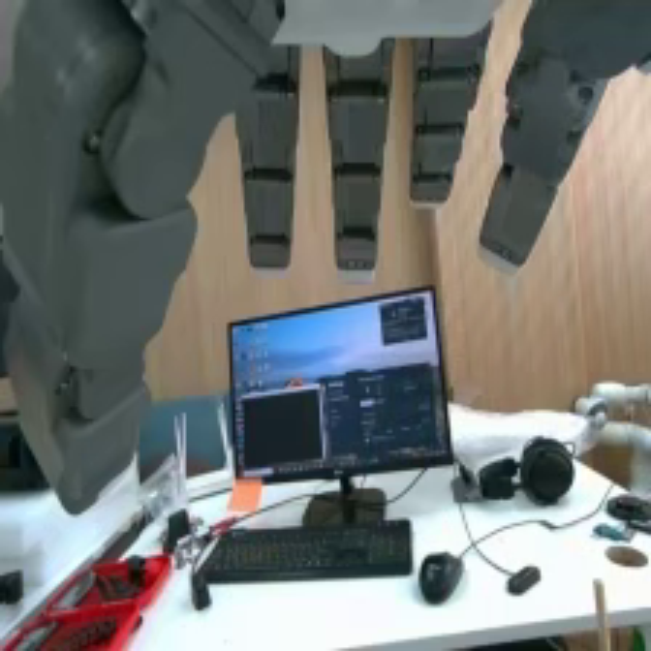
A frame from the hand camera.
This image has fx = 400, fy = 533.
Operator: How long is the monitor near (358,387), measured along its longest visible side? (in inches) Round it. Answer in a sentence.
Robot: Measured end to end, the monitor near (358,387) is approximately 21 inches.
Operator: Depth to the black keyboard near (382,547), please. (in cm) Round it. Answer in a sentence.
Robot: The range from the camera to the black keyboard near (382,547) is 80 centimetres.
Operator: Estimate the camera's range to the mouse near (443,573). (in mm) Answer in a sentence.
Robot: The range from the camera to the mouse near (443,573) is 663 millimetres.
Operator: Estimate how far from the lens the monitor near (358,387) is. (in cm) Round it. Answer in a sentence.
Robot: The depth of the monitor near (358,387) is 98 centimetres.
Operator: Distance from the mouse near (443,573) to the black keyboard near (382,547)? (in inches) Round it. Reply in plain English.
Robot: Straight-line distance, the black keyboard near (382,547) to the mouse near (443,573): 6 inches.
